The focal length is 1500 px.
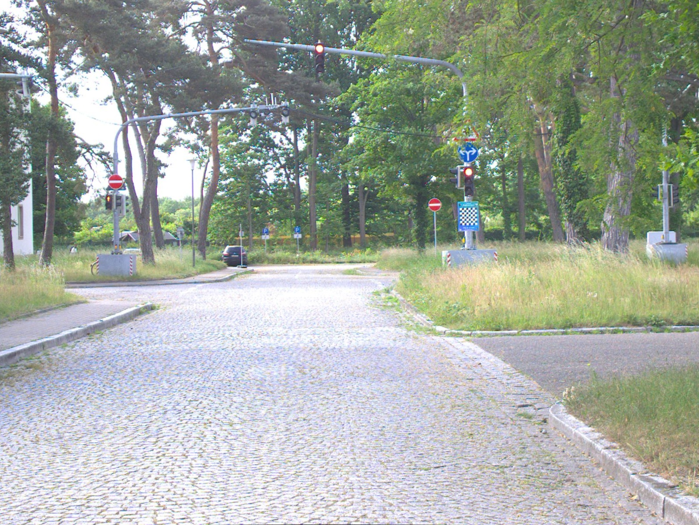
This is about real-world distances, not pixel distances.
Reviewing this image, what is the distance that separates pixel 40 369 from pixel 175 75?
4539 cm

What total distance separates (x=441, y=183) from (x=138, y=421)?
2232 inches

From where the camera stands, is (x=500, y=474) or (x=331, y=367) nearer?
(x=500, y=474)

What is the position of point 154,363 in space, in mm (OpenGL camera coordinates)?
(-2442, -1257, -18702)

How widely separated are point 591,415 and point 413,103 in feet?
203

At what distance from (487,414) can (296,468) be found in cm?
374

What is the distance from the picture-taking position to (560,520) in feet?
27.7

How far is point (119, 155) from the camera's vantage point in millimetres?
64126

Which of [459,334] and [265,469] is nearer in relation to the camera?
[265,469]

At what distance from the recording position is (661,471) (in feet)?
31.1

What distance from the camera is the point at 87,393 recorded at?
50.3ft

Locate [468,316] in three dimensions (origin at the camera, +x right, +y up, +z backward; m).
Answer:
(2.09, -0.94, -26.37)

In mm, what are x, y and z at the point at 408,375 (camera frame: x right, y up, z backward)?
(667, -1265, -16974)

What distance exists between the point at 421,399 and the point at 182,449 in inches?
158

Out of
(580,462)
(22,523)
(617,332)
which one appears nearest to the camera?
(22,523)

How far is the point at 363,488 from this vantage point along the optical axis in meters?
9.36

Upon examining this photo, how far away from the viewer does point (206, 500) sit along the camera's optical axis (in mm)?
8851

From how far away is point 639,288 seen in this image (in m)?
26.2

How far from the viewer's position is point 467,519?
27.4ft

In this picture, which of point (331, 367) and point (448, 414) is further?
point (331, 367)

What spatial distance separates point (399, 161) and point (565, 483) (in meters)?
65.3

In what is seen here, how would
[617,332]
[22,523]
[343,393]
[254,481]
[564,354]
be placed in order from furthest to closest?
[617,332], [564,354], [343,393], [254,481], [22,523]

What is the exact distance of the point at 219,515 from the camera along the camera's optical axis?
27.3 ft
